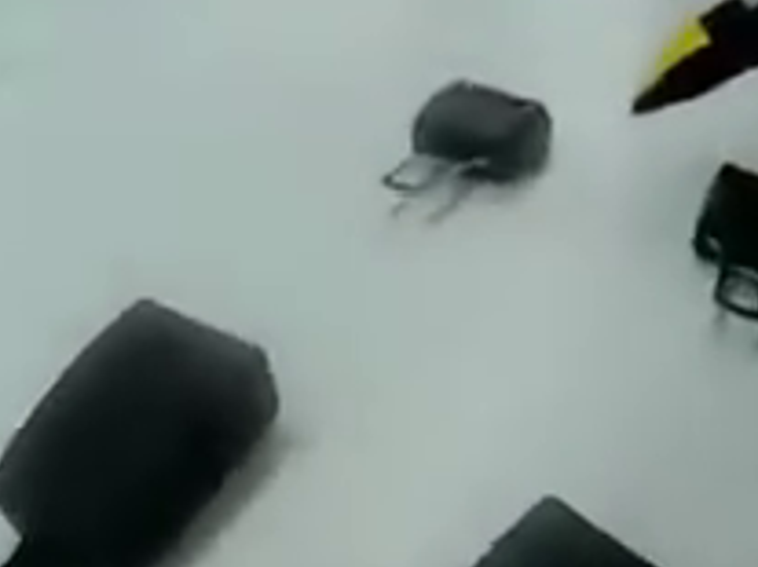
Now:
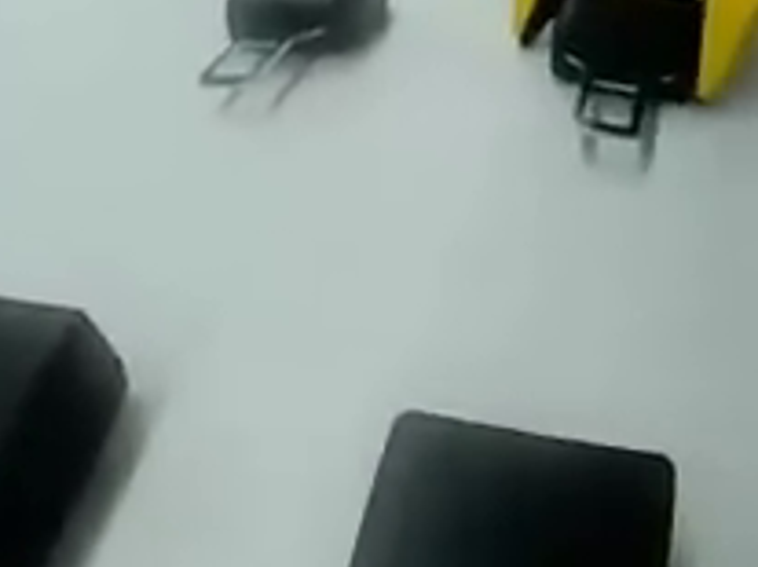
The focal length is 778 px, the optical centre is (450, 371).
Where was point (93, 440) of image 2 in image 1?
[239, 452]
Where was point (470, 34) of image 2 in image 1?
[623, 189]
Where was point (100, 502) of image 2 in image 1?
[235, 500]
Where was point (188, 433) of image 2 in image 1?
[319, 465]
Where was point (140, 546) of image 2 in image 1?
[261, 541]
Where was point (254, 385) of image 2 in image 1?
[380, 441]
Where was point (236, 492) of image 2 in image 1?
[347, 518]
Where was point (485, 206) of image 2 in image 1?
[596, 342]
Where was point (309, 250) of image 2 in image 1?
[446, 345]
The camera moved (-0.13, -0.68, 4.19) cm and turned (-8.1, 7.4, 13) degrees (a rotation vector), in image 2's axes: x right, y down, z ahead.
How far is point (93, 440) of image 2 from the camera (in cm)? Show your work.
Match in image 1: (239, 452)
Lens distortion: too large to triangulate
Depth: about 15.4 cm
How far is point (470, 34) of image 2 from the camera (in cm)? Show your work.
Match in image 1: (623, 189)
Lens distortion: too large to triangulate
Depth: about 27.1 cm
